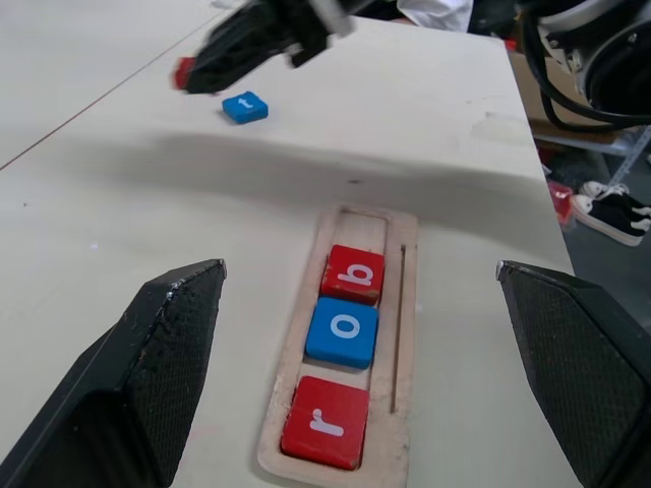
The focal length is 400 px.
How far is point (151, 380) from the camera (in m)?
0.064
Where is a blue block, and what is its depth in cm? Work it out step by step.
Pixel: (245, 107)
Edge pixels: (223, 115), (263, 102)
Size in the image = √((263 − 223)² + (115 − 102)²) = 42 px
Actual size ≈ 3.8 cm
Depth = focal length × actual size ÷ size in the image = 400 × 3.8 ÷ 42 = 36.2 cm
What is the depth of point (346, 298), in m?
0.210
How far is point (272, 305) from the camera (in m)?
0.211
